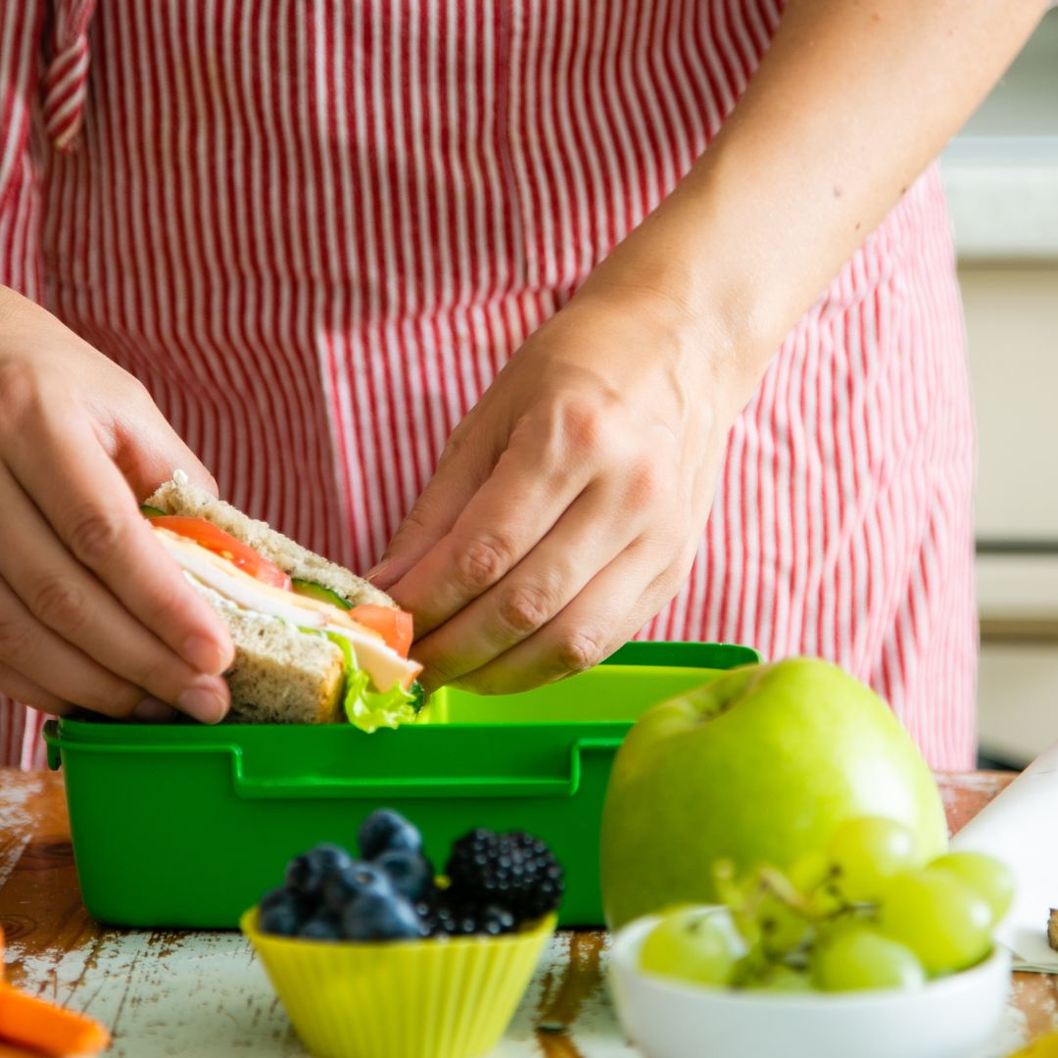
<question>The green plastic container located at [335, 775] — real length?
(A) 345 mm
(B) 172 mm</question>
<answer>(B) 172 mm</answer>
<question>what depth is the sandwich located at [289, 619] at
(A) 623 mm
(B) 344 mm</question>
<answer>(A) 623 mm</answer>
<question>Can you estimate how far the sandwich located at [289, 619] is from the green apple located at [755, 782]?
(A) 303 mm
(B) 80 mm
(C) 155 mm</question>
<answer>(C) 155 mm</answer>
